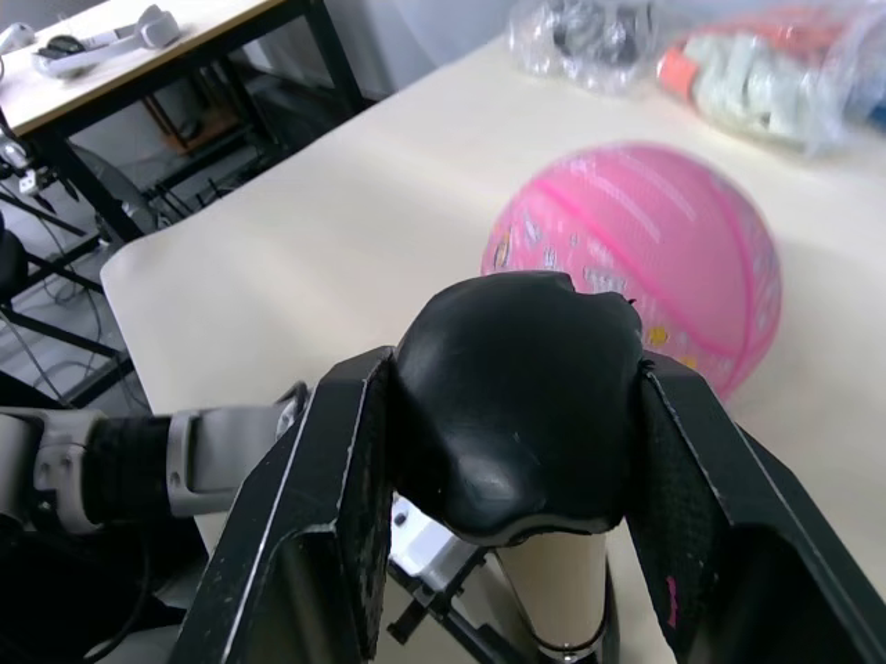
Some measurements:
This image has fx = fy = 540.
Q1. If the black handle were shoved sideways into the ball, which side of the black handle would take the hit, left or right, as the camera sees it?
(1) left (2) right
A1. 2

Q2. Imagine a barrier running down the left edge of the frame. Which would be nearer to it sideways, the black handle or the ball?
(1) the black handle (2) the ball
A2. 1

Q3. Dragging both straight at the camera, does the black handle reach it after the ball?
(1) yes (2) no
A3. 2

